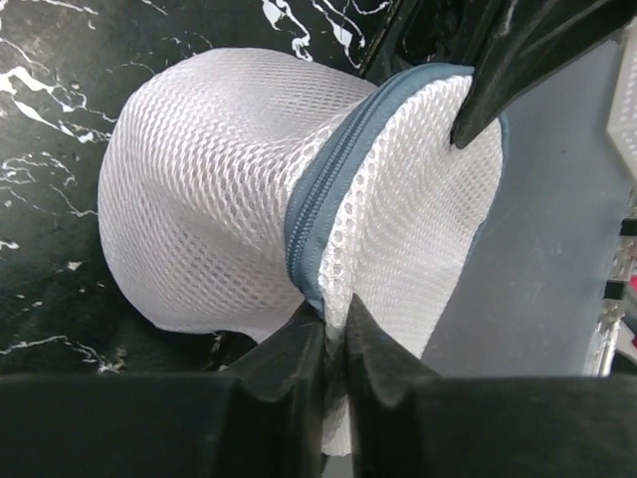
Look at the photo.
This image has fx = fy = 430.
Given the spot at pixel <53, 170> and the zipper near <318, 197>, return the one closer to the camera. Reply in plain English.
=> In the depth comparison of the spot at pixel <53, 170> and the zipper near <318, 197>, the closer one is the zipper near <318, 197>.
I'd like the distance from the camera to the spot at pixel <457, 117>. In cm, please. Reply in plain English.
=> The spot at pixel <457, 117> has a depth from the camera of 15.3 cm.
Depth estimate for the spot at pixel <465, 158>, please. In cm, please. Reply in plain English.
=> The camera is separated from the spot at pixel <465, 158> by 17.5 cm.
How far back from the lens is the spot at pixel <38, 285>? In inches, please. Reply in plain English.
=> The camera sees the spot at pixel <38, 285> at a depth of 9.1 in.
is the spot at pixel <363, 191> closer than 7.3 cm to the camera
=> No.
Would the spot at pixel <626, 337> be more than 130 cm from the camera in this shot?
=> No.
